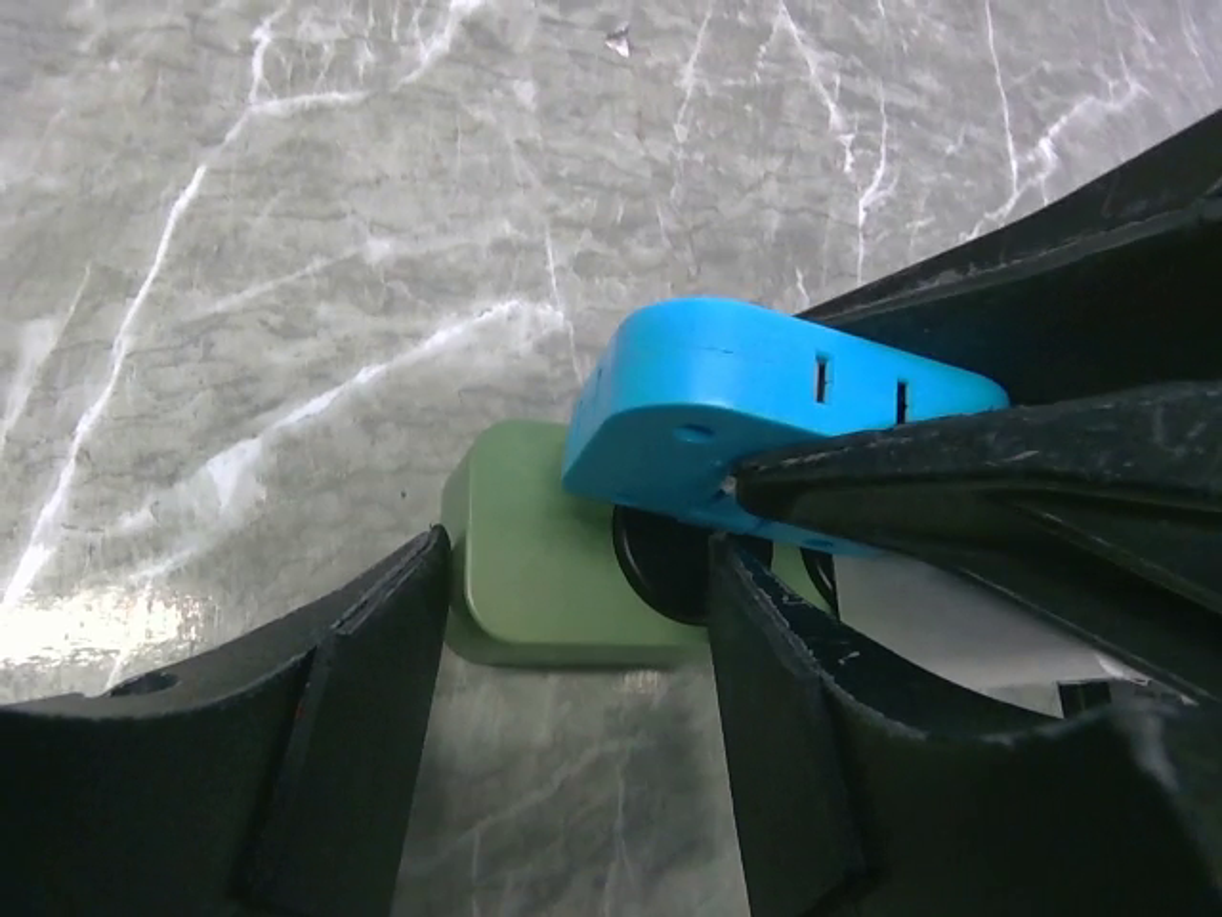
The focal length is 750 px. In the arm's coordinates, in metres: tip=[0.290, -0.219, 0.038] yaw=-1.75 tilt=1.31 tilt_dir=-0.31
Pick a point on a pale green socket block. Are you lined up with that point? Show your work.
Pale green socket block: at (545, 562)
Going straight down, the gripper lands at: (578, 552)
Gap right in the picture ≈ -0.008 m
Gap up in the picture ≈ -0.003 m
Picture right, in the arm's axes = (cos(yaw), sin(yaw)) = (cos(-1.75), sin(-1.75)) = (-0.178, -0.984)
Picture up, in the arm's axes = (-sin(yaw), cos(yaw)) = (0.984, -0.178)
Move = gap right × picture right + gap up × picture up = -0.008 × (-0.178, -0.984) + (-0.003) × (0.984, -0.178) = (-0.002, 0.008) m
Target = tip + move = (0.290, -0.219) + (-0.002, 0.008) = (0.288, -0.211) m
Distance to move = √((-0.002)² + 0.008²) = 0.008 m
Lined up (within 0.02 m)? 0.008 < 0.02, so yes
